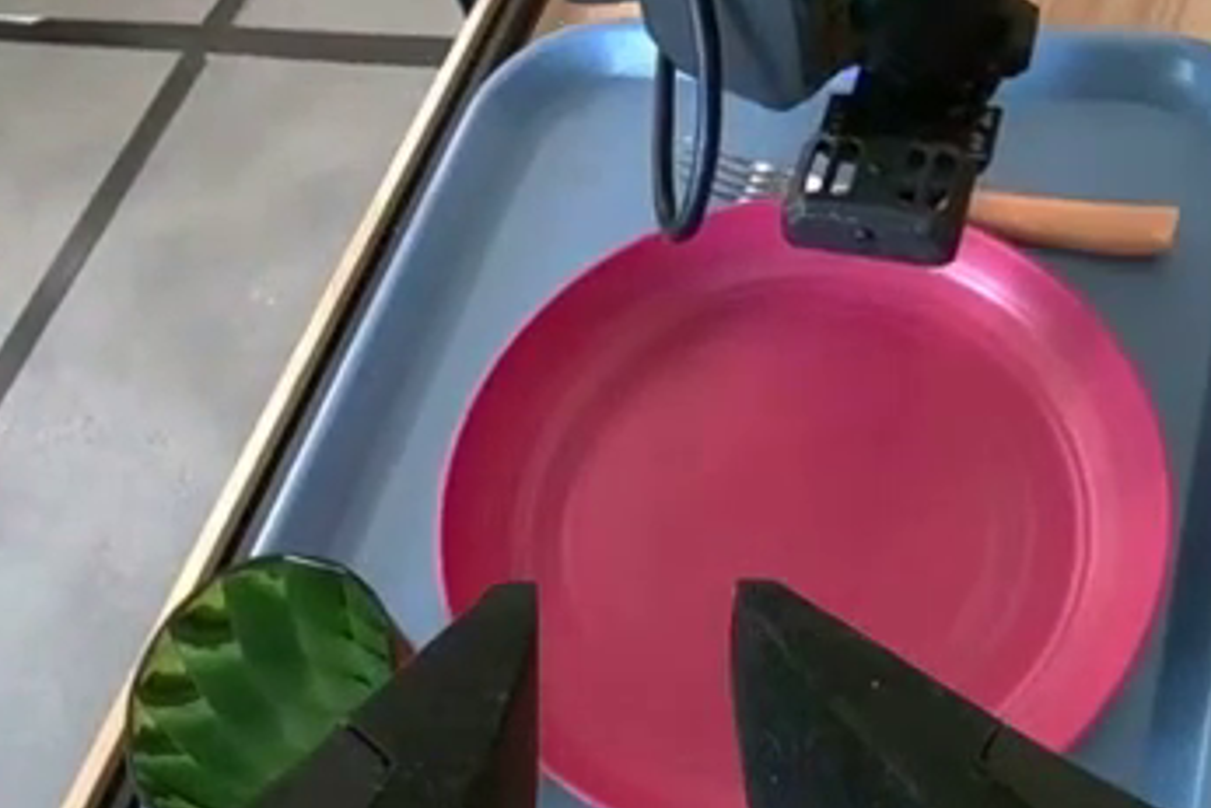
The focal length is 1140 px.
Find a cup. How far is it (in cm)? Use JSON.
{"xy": [267, 690], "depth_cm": 38.1}
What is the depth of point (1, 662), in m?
1.599
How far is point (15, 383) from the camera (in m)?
1.882
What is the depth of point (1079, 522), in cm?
37.9
